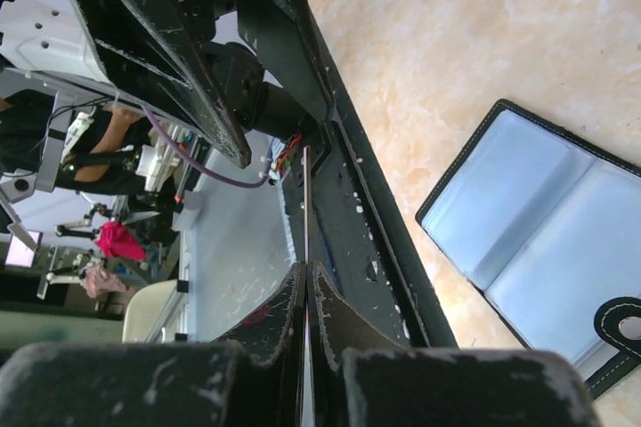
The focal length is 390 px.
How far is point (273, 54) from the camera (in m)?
0.179
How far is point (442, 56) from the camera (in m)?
0.320
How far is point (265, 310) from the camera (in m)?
0.094
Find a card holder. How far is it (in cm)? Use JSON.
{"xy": [563, 227], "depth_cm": 20.0}
